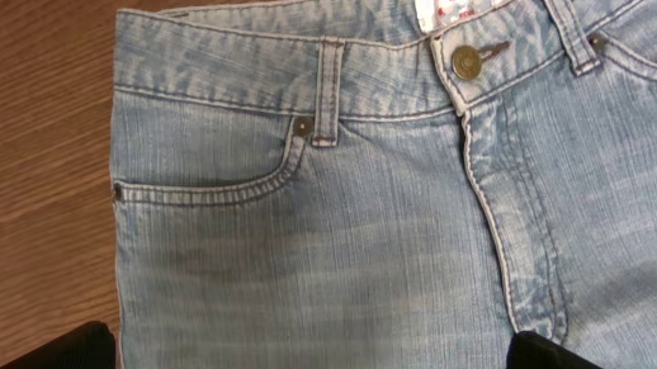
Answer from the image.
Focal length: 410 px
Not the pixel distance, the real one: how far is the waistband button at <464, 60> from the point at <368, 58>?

Close to 5.1 centimeters.

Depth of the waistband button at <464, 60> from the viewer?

22.2 centimeters or so.

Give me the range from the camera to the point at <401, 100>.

The camera is 22.6 centimeters from the point at <401, 100>.

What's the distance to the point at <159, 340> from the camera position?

23.6 centimeters.

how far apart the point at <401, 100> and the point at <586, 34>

Best guess: 10.0 centimeters.

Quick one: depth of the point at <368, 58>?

Looks like 22.5 centimeters.

